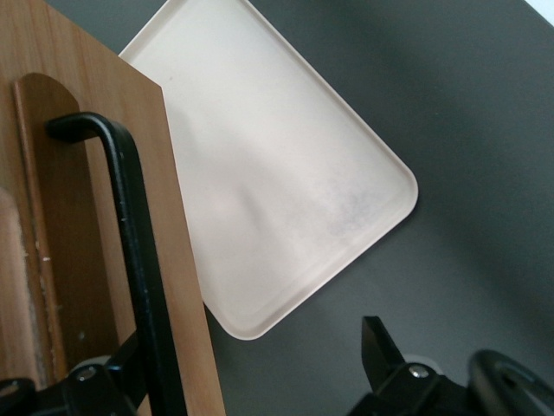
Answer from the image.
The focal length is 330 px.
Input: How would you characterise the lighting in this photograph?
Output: Rather dim, with soft shadows
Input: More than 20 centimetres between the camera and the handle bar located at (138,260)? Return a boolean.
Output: False
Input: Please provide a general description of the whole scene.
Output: A pale, off-white tray with rounded corners lies on a plain grey surface. On the left, a wooden object with a black handle-like bar in front of it partly covers the tray. Black mechanical parts with screws are visible along the bottom edge.
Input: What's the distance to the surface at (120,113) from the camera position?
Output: 19.4 centimetres.
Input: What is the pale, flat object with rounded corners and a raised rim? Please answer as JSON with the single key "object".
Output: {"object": "tray"}
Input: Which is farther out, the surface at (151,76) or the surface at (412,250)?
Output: The surface at (151,76).
